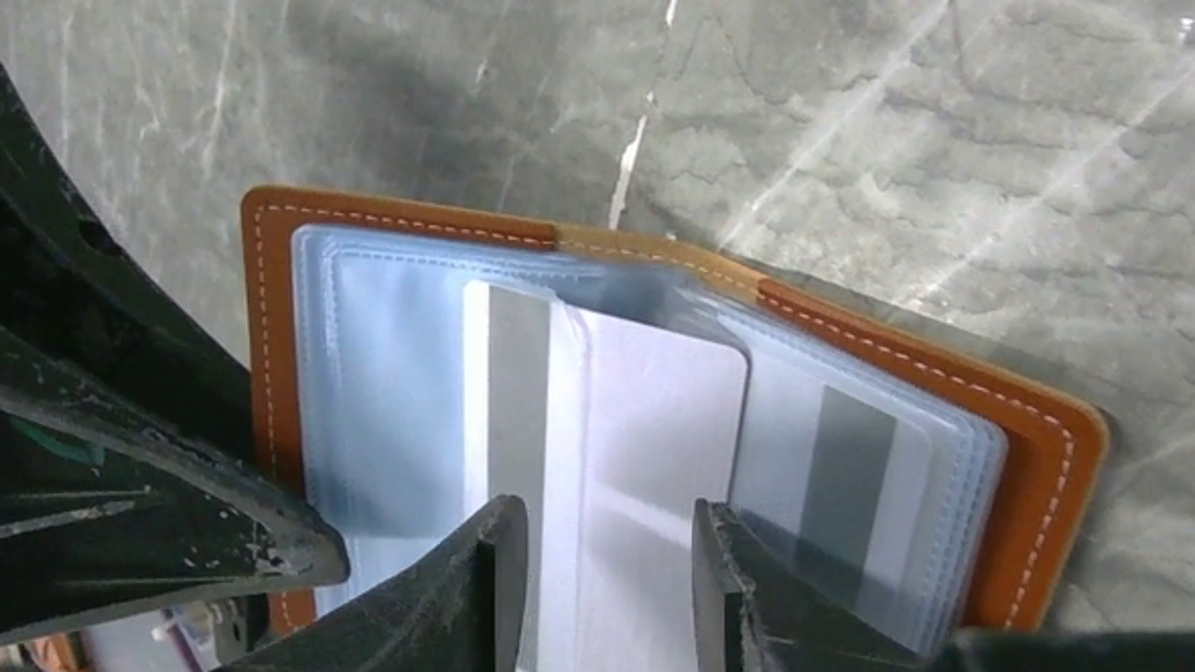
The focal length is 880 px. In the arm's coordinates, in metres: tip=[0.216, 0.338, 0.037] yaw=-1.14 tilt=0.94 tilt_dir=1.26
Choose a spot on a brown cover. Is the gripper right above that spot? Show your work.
Brown cover: pixel (1053, 429)
Spot straight below the gripper: (666, 498)
Gap right in the picture ≈ 0.062 m
Gap up in the picture ≈ 0.025 m
Picture right, in the arm's axes = (cos(yaw), sin(yaw)) = (cos(-1.14), sin(-1.14)) = (0.418, -0.909)
Picture up, in the arm's axes = (-sin(yaw), cos(yaw)) = (0.909, 0.418)
Move = gap right × picture right + gap up × picture up = 0.062 × (0.418, -0.909) + 0.025 × (0.909, 0.418) = (0.049, -0.046) m
New position = tip + move = (0.216, 0.338) + (0.049, -0.046) = (0.265, 0.292) m
Length of the move = √(0.049² + (-0.046)²) = 0.067 m
Lined up (within 0.02 m)? 0.067 ≥ 0.02, so no
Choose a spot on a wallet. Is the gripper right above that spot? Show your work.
Wallet: pixel (581, 368)
Spot straight below the gripper: (666, 498)
Gap right in the picture ≈ -0.016 m
Gap up in the picture ≈ 0.023 m
Picture right, in the arm's axes = (cos(yaw), sin(yaw)) = (cos(-1.14), sin(-1.14)) = (0.418, -0.909)
Picture up, in the arm's axes = (-sin(yaw), cos(yaw)) = (0.909, 0.418)
Move = gap right × picture right + gap up × picture up = -0.016 × (0.418, -0.909) + 0.023 × (0.909, 0.418) = (0.014, 0.024) m
New position = tip + move = (0.216, 0.338) + (0.014, 0.024) = (0.230, 0.362) m
Length of the move = √(0.014² + 0.024²) = 0.028 m
Lined up (within 0.02 m)? 0.028 ≥ 0.02, so no
